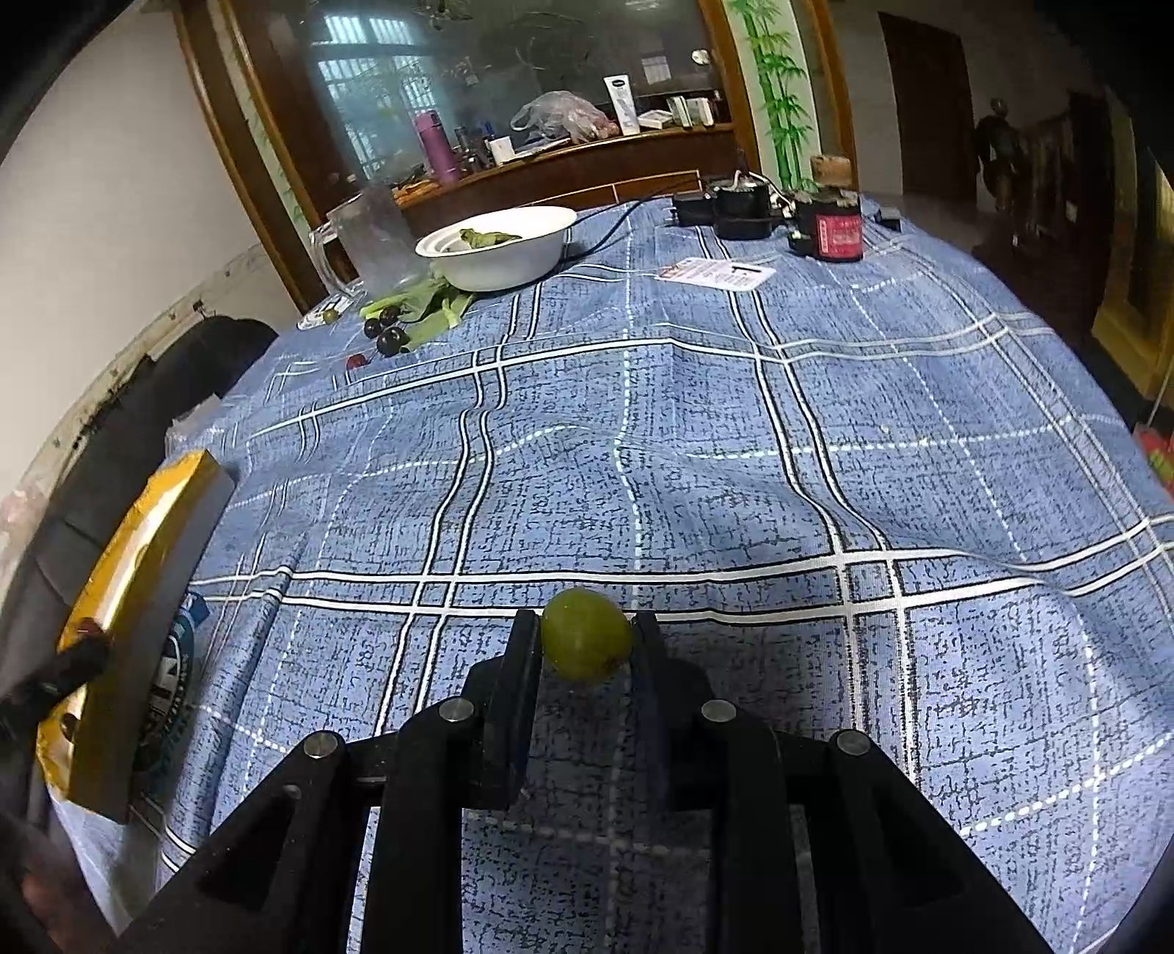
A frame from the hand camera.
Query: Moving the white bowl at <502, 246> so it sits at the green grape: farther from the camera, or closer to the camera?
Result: Closer
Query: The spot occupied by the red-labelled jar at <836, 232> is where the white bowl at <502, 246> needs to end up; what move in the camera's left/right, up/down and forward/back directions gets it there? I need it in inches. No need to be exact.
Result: 10 in right, 0 in up, 2 in back
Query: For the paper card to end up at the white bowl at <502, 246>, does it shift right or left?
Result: Left
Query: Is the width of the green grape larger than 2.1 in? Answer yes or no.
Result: No
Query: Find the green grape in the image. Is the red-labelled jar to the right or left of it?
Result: Right
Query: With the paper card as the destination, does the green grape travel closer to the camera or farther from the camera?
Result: Farther
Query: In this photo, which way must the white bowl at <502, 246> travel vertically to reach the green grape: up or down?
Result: Down
